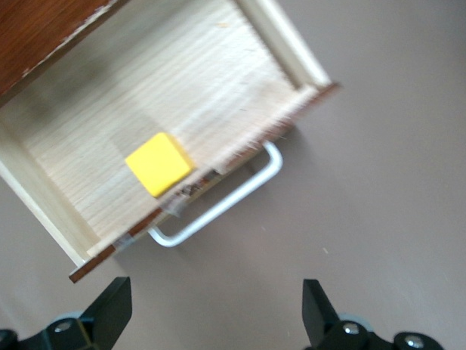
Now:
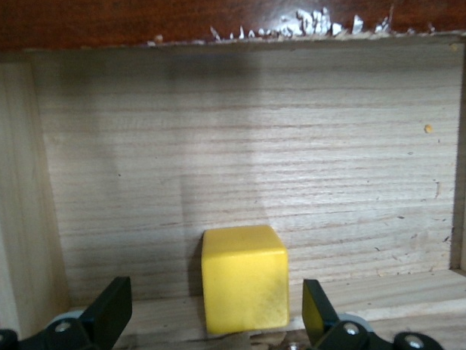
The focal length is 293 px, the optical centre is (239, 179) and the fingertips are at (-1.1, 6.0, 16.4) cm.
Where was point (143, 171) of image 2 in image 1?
[91, 147]
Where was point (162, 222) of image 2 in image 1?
[117, 168]
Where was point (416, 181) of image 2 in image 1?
[239, 57]
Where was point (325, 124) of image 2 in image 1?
[163, 62]
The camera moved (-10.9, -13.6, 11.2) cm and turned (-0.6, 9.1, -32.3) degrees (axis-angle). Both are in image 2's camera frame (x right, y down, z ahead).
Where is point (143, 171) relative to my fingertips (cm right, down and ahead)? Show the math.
Match in image 1: (91, 147)
Lens distortion: small
With the camera's turn undone = (91, 147) rotated by (0.6, -9.1, 32.3) degrees = (76, 46)
Shift in y = 46 - 171 = -125 px
Pixels from centre = 46 - 179 = -133 px
Depth = (focal length * move down - pixels from centre * move ahead) / shift = (293 * (-13.6) - (-133) * 11.2) / (-125) = (-3984.8 - (-1489.6)) / (-125) = -2495.2 / (-125) = 20.0 cm
Right of the camera = (x - centre x) * depth / focal length = (143 - 239) * 20.0 / 293 = -6.6 cm
Down from the camera = (y - centre y) * depth / focal length = (171 - 179) * 20.0 / 293 = -0.5 cm
Offset = (right, down, depth) - fingertips = (-6.6, -0.5, 20.0) - (-1.1, 6.0, 16.4) = (-5.5, -6.5, 3.6) cm
If I closed now, would that point be between the fingertips? no
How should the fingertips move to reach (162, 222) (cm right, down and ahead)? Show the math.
Match in image 1: (117, 168)
Lens distortion: small
With the camera's turn undone = (117, 168) rotated by (0.6, -9.1, 32.3) degrees = (89, 82)
Shift in y = 82 - 222 = -140 px
Pixels from centre = 82 - 179 = -97 px
Depth = (focal length * move down - pixels from centre * move ahead) / shift = (293 * (-13.6) - (-97) * 11.2) / (-140) = (-3984.8 - (-1086.4)) / (-140) = -2898.4 / (-140) = 20.7 cm
Right of the camera = (x - centre x) * depth / focal length = (162 - 239) * 20.7 / 293 = -5.4 cm
Down from the camera = (y - centre y) * depth / focal length = (222 - 179) * 20.7 / 293 = 3.0 cm
Offset = (right, down, depth) - fingertips = (-5.4, 3.0, 20.7) - (-1.1, 6.0, 16.4) = (-4.3, -3.0, 4.3) cm
If I closed now, would that point be between the fingertips? no
